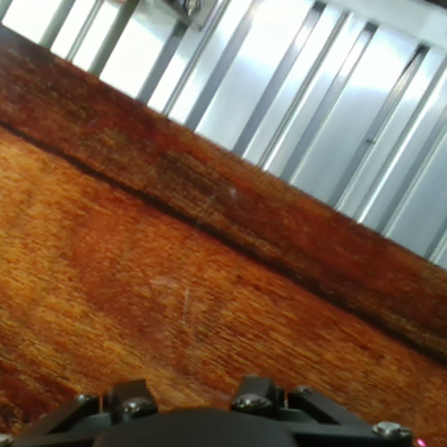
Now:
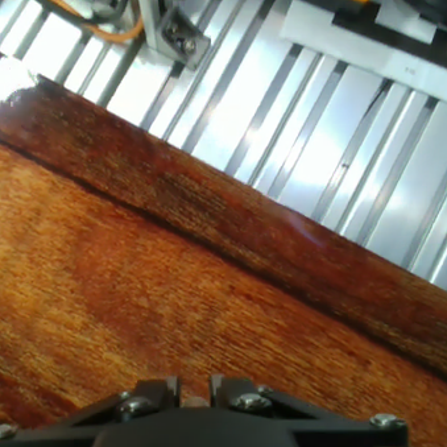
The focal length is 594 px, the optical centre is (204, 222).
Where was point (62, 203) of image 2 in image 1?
[55, 185]
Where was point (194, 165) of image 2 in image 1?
[199, 143]
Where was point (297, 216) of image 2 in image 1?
[313, 202]
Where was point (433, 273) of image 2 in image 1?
out of view
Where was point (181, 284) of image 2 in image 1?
[185, 273]
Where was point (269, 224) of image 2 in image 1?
[281, 209]
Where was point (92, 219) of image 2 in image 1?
[89, 202]
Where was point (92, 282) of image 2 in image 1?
[91, 270]
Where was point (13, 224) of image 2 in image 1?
[4, 207]
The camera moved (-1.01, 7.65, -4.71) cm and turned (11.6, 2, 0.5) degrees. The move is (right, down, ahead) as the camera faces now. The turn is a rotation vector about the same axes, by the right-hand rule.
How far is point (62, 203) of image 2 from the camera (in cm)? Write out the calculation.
Match in image 1: (55, 185)
Lens distortion: small
Corrected for the turn = (55, 185) rotated by (-11.6, -2, -0.5) degrees = (32, 308)
Shift in y = 308 - 203 = 105 px
Pixels from centre = 308 - 222 = 86 px
Depth = (focal length * move down - pixels from centre * move ahead) / shift = (594 * 7.65 - 86 * (-4.71)) / 105 = (4544.1 - (-405.06)) / 105 = 4949.16 / 105 = 47.1 cm
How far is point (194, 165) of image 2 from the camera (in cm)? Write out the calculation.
Match in image 1: (199, 143)
Lens distortion: small
Corrected for the turn = (199, 143) rotated by (-11.6, -2, -0.5) degrees = (178, 264)
Shift in y = 264 - 165 = 99 px
Pixels from centre = 264 - 222 = 42 px
Depth = (focal length * move down - pixels from centre * move ahead) / shift = (594 * 7.65 - 42 * (-4.71)) / 99 = (4544.1 - (-197.82)) / 99 = 4741.92 / 99 = 47.9 cm
